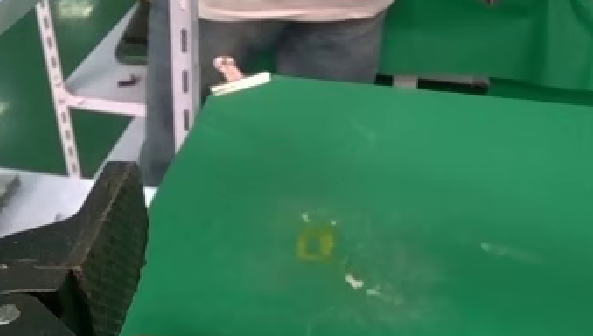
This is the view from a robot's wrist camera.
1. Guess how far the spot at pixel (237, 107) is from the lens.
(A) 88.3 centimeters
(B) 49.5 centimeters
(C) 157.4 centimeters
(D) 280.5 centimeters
A
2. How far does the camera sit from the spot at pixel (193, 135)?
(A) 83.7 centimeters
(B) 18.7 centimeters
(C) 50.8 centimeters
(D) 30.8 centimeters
A
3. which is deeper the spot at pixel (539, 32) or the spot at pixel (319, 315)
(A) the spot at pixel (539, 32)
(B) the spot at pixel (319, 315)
A
